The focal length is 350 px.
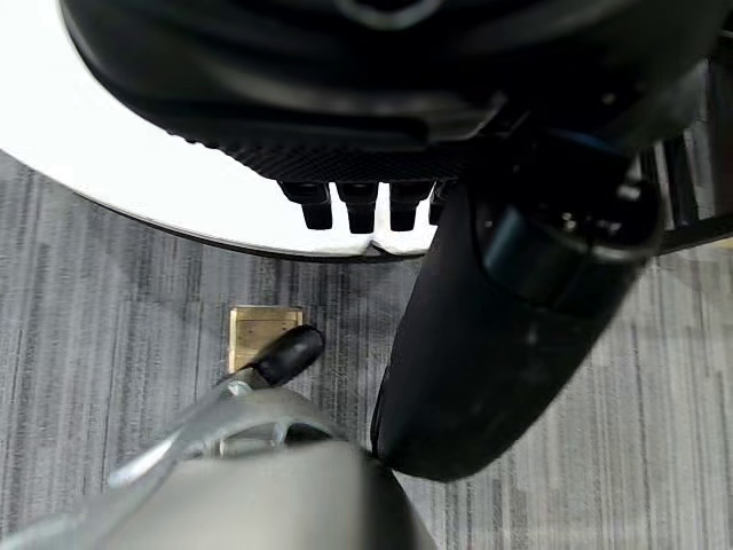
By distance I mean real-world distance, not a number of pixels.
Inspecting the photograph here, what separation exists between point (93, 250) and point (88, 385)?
0.740 ft

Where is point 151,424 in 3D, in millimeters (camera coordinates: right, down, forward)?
(-385, 223, 574)

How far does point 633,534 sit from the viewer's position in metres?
0.69

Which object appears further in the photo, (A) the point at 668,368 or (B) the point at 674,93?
(A) the point at 668,368

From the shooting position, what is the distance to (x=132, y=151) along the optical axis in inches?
9.55

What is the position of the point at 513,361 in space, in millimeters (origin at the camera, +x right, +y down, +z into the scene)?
(21, 12, 56)

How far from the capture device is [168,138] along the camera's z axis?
0.821 ft

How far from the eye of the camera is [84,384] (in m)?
0.56

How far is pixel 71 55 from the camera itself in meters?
0.24

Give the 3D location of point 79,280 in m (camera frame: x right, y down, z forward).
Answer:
(-0.513, -0.016, 0.581)

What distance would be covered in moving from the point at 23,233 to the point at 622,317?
114.3 cm

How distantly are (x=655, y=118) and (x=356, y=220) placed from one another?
11.1 centimetres

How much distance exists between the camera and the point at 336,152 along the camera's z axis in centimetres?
6.3

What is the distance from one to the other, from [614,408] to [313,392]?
0.61 meters

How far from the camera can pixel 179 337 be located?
59.5cm

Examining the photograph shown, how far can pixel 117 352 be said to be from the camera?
0.58 meters

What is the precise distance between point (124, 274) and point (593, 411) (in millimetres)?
918

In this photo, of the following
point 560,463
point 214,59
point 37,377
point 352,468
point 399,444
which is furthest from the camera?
point 560,463

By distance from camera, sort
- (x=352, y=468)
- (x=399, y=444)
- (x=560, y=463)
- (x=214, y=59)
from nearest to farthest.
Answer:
1. (x=214, y=59)
2. (x=399, y=444)
3. (x=352, y=468)
4. (x=560, y=463)

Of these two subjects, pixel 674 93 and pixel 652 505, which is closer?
pixel 674 93

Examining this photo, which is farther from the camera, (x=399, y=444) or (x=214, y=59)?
(x=399, y=444)

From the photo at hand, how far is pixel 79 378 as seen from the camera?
565 millimetres

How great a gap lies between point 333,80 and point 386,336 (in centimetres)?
61.5
